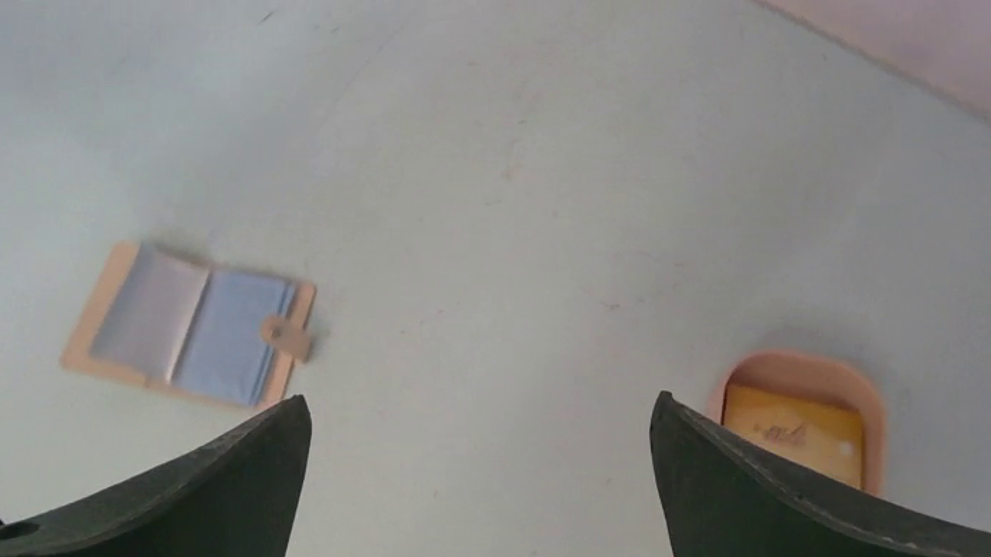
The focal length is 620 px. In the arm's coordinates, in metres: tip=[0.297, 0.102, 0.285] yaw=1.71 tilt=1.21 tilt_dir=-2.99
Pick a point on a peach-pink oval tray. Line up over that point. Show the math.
Peach-pink oval tray: at (802, 368)
Going straight down, the gripper lands at: (496, 497)
Gap right in the image ≈ 0.195 m
Gap up in the image ≈ 0.076 m
Image right, in the arm's axes = (cos(yaw), sin(yaw)) = (cos(1.71), sin(1.71)) = (-0.139, 0.990)
Image up, in the arm's axes = (-sin(yaw), cos(yaw)) = (-0.990, -0.139)
Move = gap right × image right + gap up × image up = 0.195 × (-0.139, 0.990) + 0.076 × (-0.990, -0.139) = (-0.102, 0.182) m
New position = tip + move = (0.297, 0.102) + (-0.102, 0.182) = (0.195, 0.284) m
Distance to move = √((-0.102)² + 0.182²) = 0.209 m
Lined up before the move (within 0.02 m)? 0.209 ≥ 0.02, so no
